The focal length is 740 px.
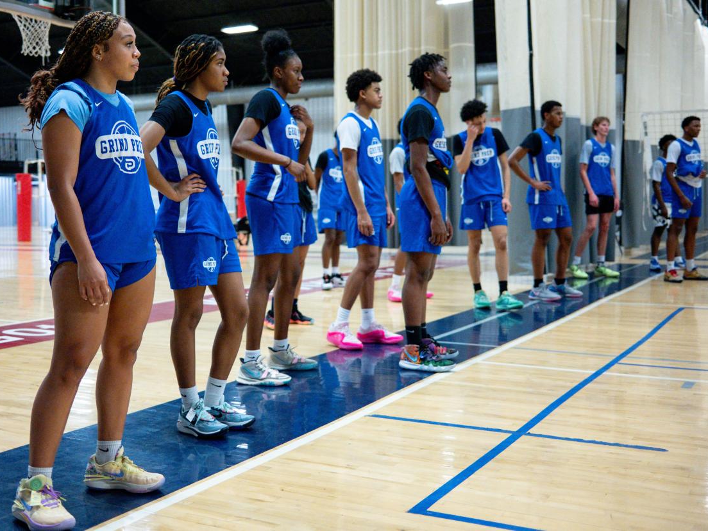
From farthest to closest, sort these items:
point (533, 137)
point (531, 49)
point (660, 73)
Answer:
point (660, 73), point (531, 49), point (533, 137)

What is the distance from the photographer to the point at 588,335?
17.5 ft

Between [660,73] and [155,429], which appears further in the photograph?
[660,73]

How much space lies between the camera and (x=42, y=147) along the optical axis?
2.12 metres

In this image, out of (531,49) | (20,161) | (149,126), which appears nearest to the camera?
(149,126)

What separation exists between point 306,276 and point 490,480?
776 centimetres

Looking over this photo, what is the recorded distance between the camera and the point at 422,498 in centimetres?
237

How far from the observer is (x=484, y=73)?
20511 millimetres

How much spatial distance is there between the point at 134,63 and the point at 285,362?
2337 millimetres

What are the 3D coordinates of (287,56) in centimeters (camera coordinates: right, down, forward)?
(-34, -108, 382)

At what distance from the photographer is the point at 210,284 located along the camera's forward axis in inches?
118

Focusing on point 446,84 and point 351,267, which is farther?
point 351,267

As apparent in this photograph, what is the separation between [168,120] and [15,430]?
1502 millimetres

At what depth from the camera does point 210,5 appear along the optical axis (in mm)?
18278

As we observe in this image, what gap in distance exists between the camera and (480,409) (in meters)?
3.44

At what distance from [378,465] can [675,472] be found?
1.04m

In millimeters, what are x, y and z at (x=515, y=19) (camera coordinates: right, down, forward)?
(1879, -2856, 8585)

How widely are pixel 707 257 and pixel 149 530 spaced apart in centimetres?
1173

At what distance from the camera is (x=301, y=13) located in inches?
740

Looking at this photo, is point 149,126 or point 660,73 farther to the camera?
point 660,73

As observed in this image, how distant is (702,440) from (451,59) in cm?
988

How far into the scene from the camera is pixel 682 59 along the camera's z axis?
16.2 m

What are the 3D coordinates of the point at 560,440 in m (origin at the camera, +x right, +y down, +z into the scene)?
(0.82, 0.70, 2.96)
